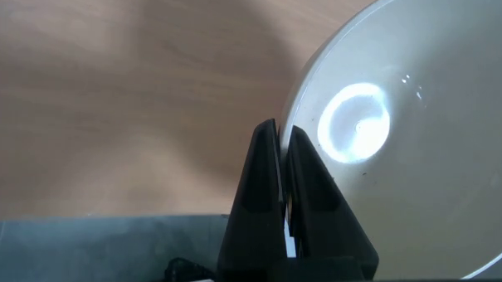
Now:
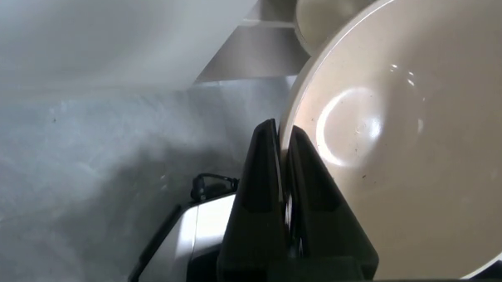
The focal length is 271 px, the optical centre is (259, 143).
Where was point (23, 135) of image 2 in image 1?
[39, 221]
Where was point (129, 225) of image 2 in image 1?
out of view
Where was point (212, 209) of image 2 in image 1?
out of view
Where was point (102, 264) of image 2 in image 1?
out of view
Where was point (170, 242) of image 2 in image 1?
out of view
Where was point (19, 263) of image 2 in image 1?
out of view
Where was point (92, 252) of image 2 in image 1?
out of view
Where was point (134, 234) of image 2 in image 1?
out of view
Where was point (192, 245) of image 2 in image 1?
out of view
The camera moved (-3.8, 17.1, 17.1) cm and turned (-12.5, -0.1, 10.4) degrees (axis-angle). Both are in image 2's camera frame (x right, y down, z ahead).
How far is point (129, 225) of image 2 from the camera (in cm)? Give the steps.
Match in image 1: out of view, so can't triangulate
Estimated depth ≈ 68.8 cm
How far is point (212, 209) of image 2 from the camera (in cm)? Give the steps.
Match in image 1: out of view, so can't triangulate
Estimated depth ≈ 52.4 cm
